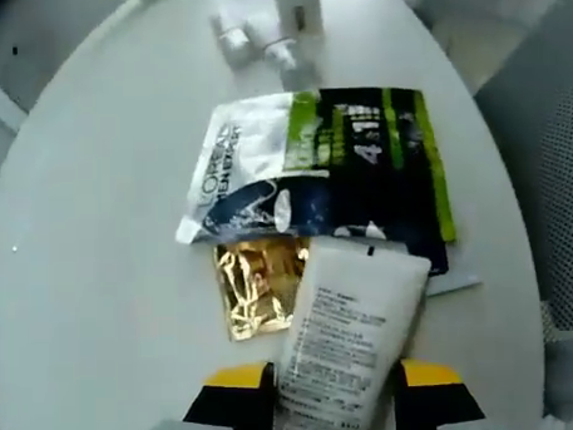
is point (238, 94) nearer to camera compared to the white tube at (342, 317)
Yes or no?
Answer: No
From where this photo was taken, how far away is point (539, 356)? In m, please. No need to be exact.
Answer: It's roughly 0.08 meters from the lens.
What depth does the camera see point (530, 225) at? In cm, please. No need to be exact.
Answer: About 12 centimeters from the camera.
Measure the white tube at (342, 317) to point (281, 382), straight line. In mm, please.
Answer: They're about 41 millimeters apart.
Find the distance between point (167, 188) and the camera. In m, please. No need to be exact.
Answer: That's 0.18 meters.
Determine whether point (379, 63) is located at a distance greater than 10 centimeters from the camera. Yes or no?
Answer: Yes
